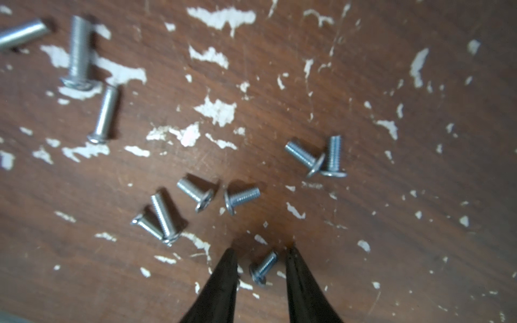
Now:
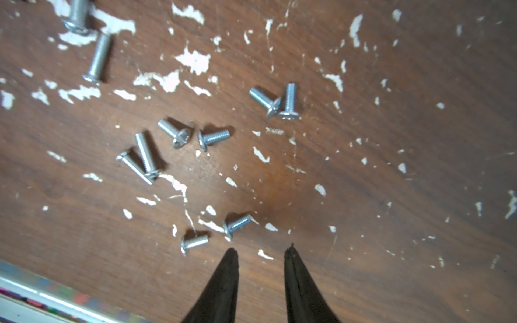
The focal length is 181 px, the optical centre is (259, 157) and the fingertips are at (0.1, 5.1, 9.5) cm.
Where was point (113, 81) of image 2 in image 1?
[123, 136]
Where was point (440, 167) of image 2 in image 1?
[512, 219]
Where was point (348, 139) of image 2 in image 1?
[400, 191]
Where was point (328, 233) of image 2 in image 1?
[371, 289]
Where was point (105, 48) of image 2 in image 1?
[113, 102]
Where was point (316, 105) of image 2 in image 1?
[364, 156]
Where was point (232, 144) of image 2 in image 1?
[262, 200]
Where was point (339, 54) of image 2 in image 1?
[396, 96]
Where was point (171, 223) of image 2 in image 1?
[194, 281]
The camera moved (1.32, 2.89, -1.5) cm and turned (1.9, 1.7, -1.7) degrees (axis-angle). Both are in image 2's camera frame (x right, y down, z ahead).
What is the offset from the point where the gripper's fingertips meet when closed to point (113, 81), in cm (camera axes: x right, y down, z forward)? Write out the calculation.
Same point in image 1: (123, 136)
Lens distortion: small
Corrected for the turn = (123, 136) rotated by (-1.9, -1.7, 1.7) degrees = (116, 137)
Parallax in y = 137 - 81 = 56 px
Pixels from centre = 137 - 157 = -20 px
Depth = (focal length * move down - pixels from centre * move ahead) / parallax = (181 * 2.89 - (-20) * (-1.5)) / 56 = (523.09 - 30) / 56 = 493.09 / 56 = 8.8 cm
Right of the camera: about -7.1 cm
Down from the camera: about -3.4 cm
Offset = (right, down, depth) - fingertips = (-7.1, -3.4, 8.8) - (0.1, 5.1, 9.5) = (-7.2, -8.5, -0.7) cm
Between the fingers? no
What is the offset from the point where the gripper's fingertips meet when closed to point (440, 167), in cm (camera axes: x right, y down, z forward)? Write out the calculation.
Same point in image 1: (512, 219)
Lens distortion: small
Corrected for the turn = (512, 219) rotated by (-1.9, -1.7, 1.7) degrees = (498, 230)
Parallax in y = 230 - 167 = 63 px
Pixels from centre = 230 - 157 = 73 px
Depth = (focal length * move down - pixels from centre * move ahead) / parallax = (181 * 2.89 - 73 * (-1.5)) / 63 = (523.09 - (-109.5)) / 63 = 632.59 / 63 = 10.0 cm
Right of the camera = (x - centre x) * depth / focal length = (440 - 259) * 10.0 / 181 = 10.0 cm
Down from the camera = (y - centre y) * depth / focal length = (167 - 157) * 10.0 / 181 = 0.6 cm
Offset = (right, down, depth) - fingertips = (10.0, 0.6, 10.0) - (0.1, 5.1, 9.5) = (9.9, -4.5, 0.5) cm
Between the fingers? no
